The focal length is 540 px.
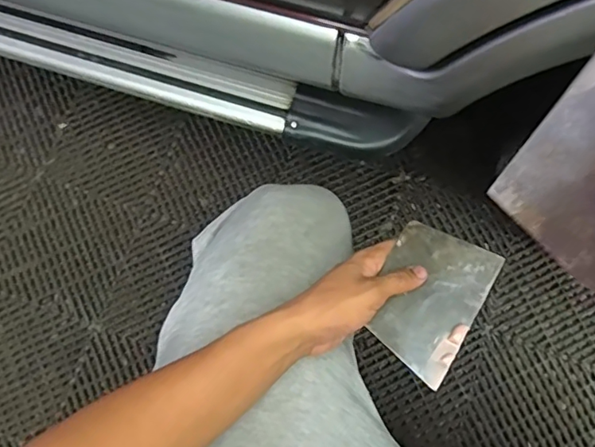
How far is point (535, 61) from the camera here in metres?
0.358

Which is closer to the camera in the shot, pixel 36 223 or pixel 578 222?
pixel 578 222

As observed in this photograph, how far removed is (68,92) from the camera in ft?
3.250

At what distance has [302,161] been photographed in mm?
934

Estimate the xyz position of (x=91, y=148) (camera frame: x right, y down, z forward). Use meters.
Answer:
(-0.362, -0.133, 0.971)

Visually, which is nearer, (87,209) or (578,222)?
(578,222)

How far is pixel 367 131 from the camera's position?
63.2 centimetres

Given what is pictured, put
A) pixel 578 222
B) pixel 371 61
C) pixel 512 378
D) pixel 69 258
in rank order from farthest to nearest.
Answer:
1. pixel 69 258
2. pixel 512 378
3. pixel 371 61
4. pixel 578 222

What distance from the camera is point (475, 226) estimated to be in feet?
2.956

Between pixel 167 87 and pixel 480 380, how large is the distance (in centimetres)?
63.7

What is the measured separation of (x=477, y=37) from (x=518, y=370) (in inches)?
25.62

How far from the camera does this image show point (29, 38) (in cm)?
70.8

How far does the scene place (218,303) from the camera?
525 mm

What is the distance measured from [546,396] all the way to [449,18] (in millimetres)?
697

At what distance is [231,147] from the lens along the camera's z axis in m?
0.948

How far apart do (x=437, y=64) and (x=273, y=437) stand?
36.0cm

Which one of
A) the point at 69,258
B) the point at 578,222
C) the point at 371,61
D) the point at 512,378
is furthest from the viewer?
the point at 69,258

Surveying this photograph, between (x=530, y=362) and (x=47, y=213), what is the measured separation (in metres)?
0.842

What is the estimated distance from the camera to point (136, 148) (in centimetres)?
96.5

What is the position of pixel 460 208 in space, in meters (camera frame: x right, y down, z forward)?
(0.281, -0.026, 0.911)

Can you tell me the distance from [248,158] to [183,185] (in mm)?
122

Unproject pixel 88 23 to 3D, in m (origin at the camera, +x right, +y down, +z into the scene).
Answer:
(-0.260, -0.250, 0.685)

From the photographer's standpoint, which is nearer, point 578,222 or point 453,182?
point 578,222
